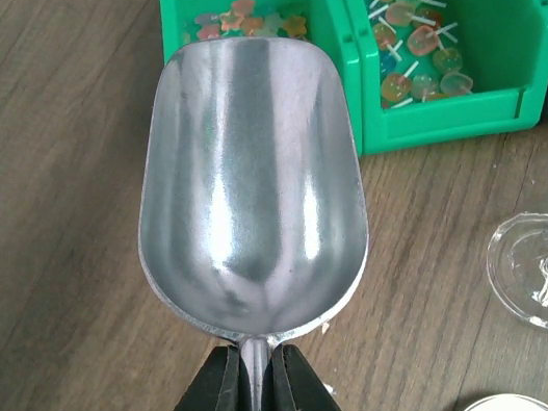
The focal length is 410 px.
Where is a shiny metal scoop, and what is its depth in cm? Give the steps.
Position in the image: (253, 223)
Endpoints: (140, 251), (366, 251)
Span in pixels = 366 − 140 = 226 px
Real span ≈ 5.5 cm
Distance = focal length × real span / span in pixels = 410 × 5.5 / 226 = 10.0 cm
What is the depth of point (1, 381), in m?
0.284
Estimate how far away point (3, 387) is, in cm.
28.3
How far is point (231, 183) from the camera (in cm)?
11.0
